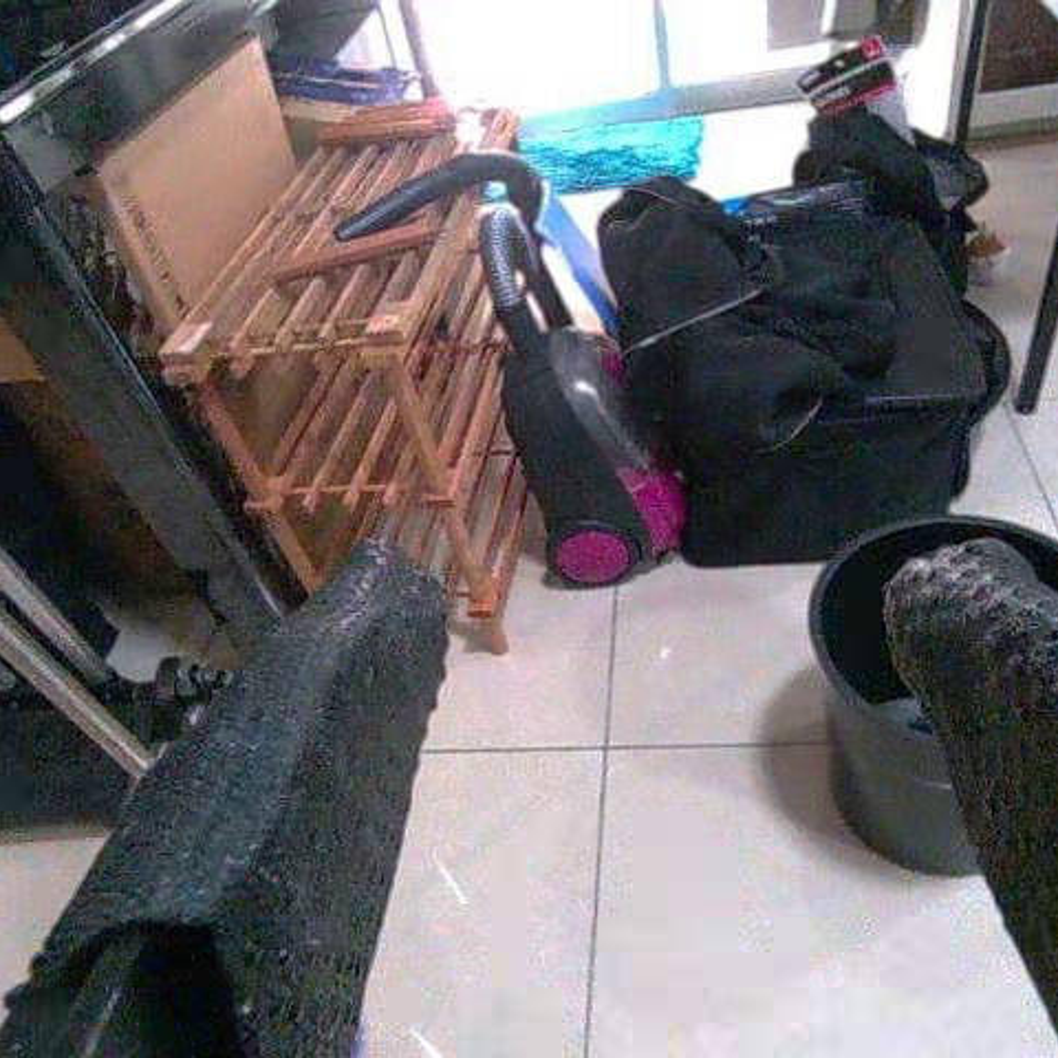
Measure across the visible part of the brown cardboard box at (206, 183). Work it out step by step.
Real size ≈ 16.1 cm
Opposite edges: (154, 118), (247, 235)
Size in the image = sqrt((247 - 154)^2 + (235 - 118)^2) = 149 px
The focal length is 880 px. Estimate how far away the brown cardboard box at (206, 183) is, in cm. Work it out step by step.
Distance = focal length * real size / size in the image = 880 * 16.1 / 149 = 95.1 cm
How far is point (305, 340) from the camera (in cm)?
81.1
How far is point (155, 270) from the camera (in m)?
0.84
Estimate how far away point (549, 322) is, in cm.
101.3
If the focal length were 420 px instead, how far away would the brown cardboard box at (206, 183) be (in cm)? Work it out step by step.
Distance = focal length * real size / size in the image = 420 * 16.1 / 149 = 45.4 cm
